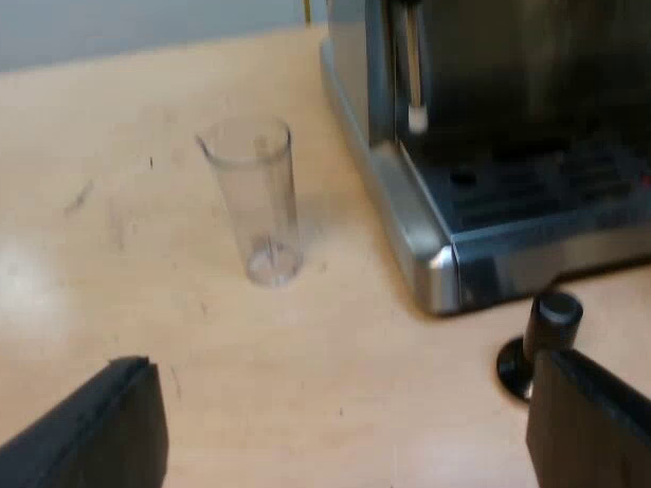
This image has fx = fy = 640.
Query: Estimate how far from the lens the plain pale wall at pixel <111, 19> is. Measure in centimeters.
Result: 106.4 cm.
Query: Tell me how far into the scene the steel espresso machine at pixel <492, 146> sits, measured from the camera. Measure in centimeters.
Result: 44.9 cm.
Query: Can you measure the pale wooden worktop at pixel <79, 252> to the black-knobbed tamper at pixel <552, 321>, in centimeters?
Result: 34.1 cm.
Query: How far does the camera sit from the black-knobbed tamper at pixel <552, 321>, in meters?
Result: 0.324 m.
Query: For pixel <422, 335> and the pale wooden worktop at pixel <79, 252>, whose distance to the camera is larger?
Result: The pale wooden worktop at pixel <79, 252>.
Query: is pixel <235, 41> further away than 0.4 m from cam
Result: Yes.
